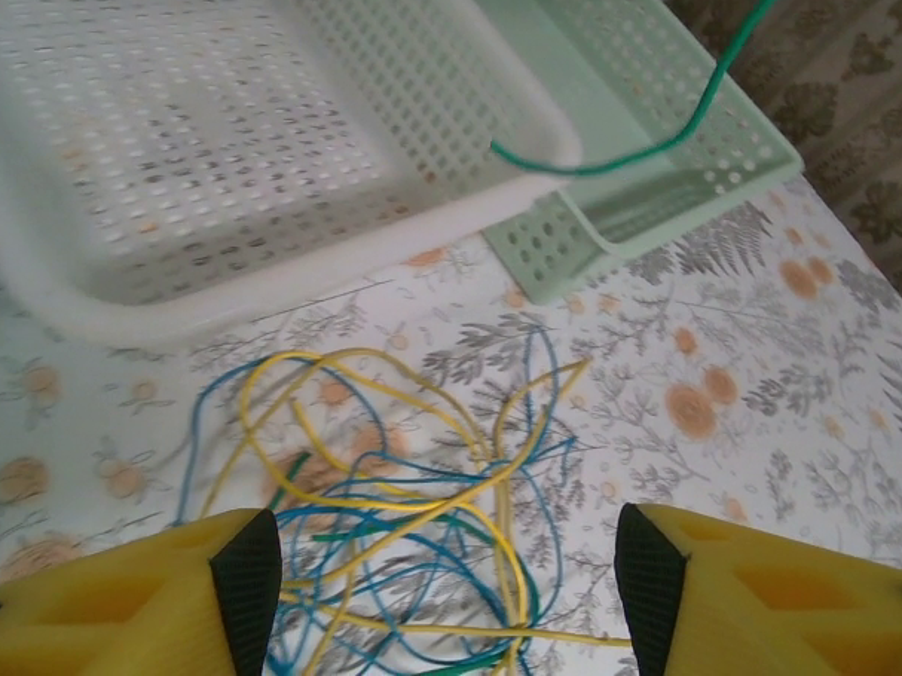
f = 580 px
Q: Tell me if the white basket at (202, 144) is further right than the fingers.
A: no
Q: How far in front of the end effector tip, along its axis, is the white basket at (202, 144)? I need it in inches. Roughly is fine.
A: about 11 inches
